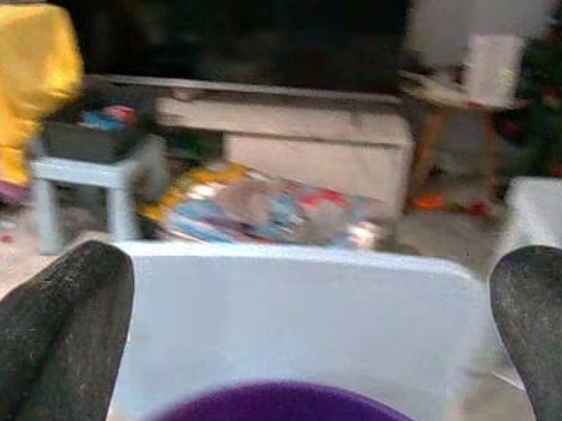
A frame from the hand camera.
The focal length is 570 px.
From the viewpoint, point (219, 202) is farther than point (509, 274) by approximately 118.9 cm.
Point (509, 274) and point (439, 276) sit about 44.1 cm from each other.
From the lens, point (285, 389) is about 42.7 cm away.
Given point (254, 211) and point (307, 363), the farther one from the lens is point (254, 211).
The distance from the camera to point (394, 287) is 52.2 cm.
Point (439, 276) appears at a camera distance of 52.0 cm.
